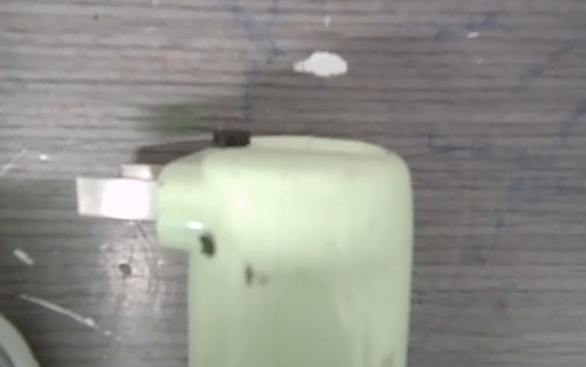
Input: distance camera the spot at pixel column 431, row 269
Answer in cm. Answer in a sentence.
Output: The distance between the camera and the spot at pixel column 431, row 269 comes out to 9.4 cm.
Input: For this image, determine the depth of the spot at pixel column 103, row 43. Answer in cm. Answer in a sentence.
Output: As far as I can tell, the spot at pixel column 103, row 43 is 8.0 cm from the camera.
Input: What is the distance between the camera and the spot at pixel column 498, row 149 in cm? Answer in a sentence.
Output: The distance from the camera to the spot at pixel column 498, row 149 is 8.7 cm.
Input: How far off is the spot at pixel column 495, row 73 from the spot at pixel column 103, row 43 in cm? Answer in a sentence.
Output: The real-world distance between the spot at pixel column 103, row 43 and the spot at pixel column 495, row 73 is approximately 7.5 cm.
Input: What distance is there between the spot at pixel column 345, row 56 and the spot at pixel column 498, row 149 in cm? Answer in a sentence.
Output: Measured point to point, the spot at pixel column 345, row 56 and the spot at pixel column 498, row 149 are 3.6 cm apart.
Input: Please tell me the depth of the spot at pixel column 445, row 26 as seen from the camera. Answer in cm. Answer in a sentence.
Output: The estimated depth of the spot at pixel column 445, row 26 from the camera is 8.1 cm.
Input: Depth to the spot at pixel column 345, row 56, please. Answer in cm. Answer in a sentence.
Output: The spot at pixel column 345, row 56 is at a depth of 8.2 cm.
